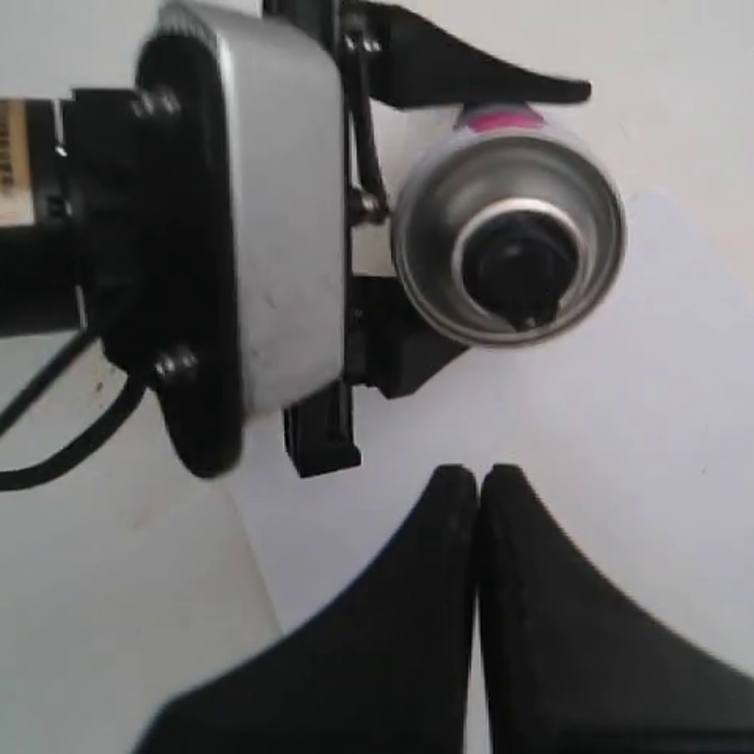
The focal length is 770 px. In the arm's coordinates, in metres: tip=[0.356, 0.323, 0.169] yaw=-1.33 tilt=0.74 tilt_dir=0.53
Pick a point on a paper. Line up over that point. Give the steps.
Paper: at (676, 440)
Going straight down, the gripper lands at: (580, 599)
Gap right in the image ≈ 0.038 m
Gap up in the image ≈ 0.059 m
Image right, in the arm's axes = (cos(yaw), sin(yaw)) = (cos(-1.33), sin(-1.33)) = (0.238, -0.971)
Image up, in the arm's axes = (-sin(yaw), cos(yaw)) = (0.971, 0.238)
Move = gap right * image right + gap up * image up = 0.038 * (0.238, -0.971) + 0.059 * (0.971, 0.238) = (0.066, -0.023) m
New position = tip + move = (0.356, 0.323) + (0.066, -0.023) = (0.422, 0.300) m
Distance to move = sqrt(0.066^2 + (-0.023)^2) = 0.070 m
Already lined up (within 0.02 m)? 0.070 >= 0.02, so no
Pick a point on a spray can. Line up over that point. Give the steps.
Spray can: at (508, 223)
Going straight down, the gripper lands at: (580, 599)
Gap right in the image ≈ -0.002 m
Gap up in the image ≈ 0.080 m
Image right, in the arm's axes = (cos(yaw), sin(yaw)) = (cos(-1.33), sin(-1.33)) = (0.238, -0.971)
Image up, in the arm's axes = (-sin(yaw), cos(yaw)) = (0.971, 0.238)
Move = gap right * image right + gap up * image up = -0.002 * (0.238, -0.971) + 0.080 * (0.971, 0.238) = (0.077, 0.021) m
New position = tip + move = (0.356, 0.323) + (0.077, 0.021) = (0.433, 0.344) m
Distance to move = sqrt(0.077^2 + 0.021^2) = 0.080 m
Already lined up (within 0.02 m)? 0.080 >= 0.02, so no
